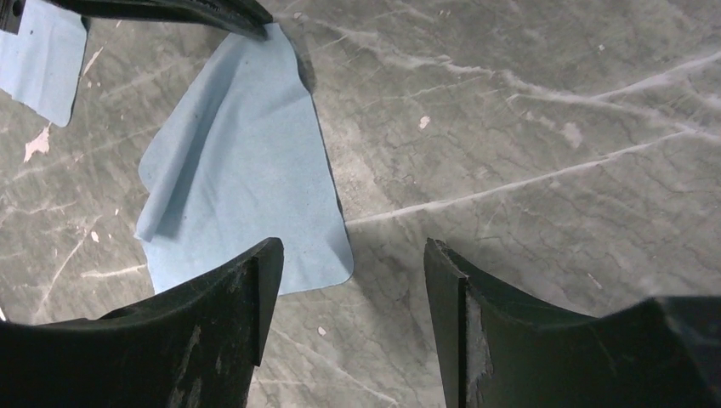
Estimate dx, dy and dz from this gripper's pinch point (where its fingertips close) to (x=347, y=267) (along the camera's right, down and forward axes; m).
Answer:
(-0.003, 0.011, 0.020)

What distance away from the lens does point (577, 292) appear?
134 mm

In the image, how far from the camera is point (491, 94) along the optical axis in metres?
0.14

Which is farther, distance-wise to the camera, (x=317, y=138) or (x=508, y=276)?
(x=317, y=138)

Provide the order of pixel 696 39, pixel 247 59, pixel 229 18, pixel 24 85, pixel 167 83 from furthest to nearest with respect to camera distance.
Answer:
pixel 24 85 > pixel 167 83 > pixel 247 59 > pixel 229 18 > pixel 696 39

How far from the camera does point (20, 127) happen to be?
0.858 ft

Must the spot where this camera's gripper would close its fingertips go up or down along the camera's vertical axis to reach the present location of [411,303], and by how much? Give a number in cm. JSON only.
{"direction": "down", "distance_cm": 2.5}

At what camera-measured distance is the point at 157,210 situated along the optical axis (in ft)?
0.67

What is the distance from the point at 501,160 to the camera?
141 mm

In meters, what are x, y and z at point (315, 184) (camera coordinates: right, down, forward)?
(-0.024, -0.008, 0.172)

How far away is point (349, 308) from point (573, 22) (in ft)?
0.47

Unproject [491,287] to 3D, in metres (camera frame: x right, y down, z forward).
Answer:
(0.031, 0.021, 0.092)

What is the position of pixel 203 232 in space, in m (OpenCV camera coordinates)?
(-0.090, 0.017, 0.202)

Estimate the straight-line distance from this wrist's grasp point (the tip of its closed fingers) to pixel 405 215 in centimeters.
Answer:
2.7

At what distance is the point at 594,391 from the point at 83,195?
0.29 m

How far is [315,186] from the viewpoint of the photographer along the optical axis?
6.80 inches

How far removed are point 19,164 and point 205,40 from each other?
19.3cm

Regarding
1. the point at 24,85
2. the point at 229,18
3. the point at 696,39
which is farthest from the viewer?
the point at 24,85

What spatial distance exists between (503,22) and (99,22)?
0.23 m

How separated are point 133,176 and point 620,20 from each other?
25.1 centimetres

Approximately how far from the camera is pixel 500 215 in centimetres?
14.3

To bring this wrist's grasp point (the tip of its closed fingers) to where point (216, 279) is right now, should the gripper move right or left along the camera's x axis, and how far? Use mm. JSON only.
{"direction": "left", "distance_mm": 34}

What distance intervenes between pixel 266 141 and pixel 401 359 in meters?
0.12

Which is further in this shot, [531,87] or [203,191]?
[203,191]

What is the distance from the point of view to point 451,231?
15.0 centimetres

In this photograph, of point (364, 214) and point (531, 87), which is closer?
point (531, 87)

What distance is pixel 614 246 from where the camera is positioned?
0.13 metres
